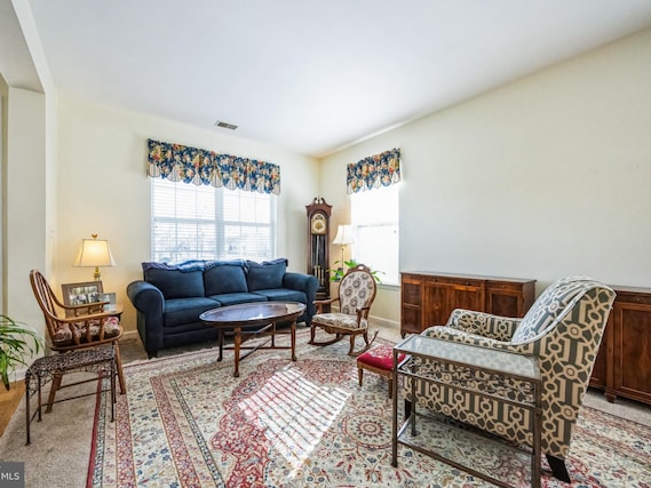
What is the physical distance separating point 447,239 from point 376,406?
7.50 ft

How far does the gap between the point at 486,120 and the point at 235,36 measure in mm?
2713

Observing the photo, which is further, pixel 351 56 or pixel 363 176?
pixel 363 176

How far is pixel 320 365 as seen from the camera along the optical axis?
2.78 m

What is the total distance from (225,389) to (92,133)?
3.40m

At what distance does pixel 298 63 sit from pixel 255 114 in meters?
1.21

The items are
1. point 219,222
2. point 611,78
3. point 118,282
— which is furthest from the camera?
point 219,222

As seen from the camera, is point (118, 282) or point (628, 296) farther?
point (118, 282)

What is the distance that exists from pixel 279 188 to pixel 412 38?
3013 millimetres

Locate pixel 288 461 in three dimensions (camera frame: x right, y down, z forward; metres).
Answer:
(-0.20, 1.16, 1.55)

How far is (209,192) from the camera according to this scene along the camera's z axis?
434cm

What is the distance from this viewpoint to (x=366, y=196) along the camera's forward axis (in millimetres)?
4747

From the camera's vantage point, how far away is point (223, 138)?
4.40 m

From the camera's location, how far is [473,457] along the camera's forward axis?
5.30ft

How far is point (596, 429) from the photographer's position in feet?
6.31

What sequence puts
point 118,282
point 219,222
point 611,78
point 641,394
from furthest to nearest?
point 219,222
point 118,282
point 611,78
point 641,394

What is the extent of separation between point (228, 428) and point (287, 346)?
1274 millimetres

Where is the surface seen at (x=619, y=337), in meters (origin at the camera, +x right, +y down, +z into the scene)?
(2.13, 0.68, 2.24)

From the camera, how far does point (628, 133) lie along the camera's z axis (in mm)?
2499

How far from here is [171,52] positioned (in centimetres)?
247

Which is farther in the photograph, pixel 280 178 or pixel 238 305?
pixel 280 178

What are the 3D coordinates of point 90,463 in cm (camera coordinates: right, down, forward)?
(-124, 116, 148)

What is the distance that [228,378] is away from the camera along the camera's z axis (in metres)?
2.47
